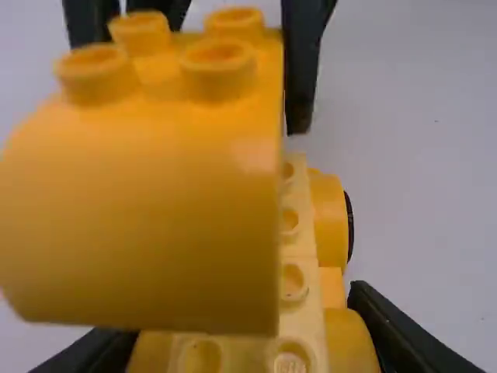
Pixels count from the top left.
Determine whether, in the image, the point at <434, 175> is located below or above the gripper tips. above
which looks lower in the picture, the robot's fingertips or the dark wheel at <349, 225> the robot's fingertips
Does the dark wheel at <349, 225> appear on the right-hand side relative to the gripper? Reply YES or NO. YES
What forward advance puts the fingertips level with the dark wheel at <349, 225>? approx. 1.0 centimetres
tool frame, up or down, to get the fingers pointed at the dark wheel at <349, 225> up
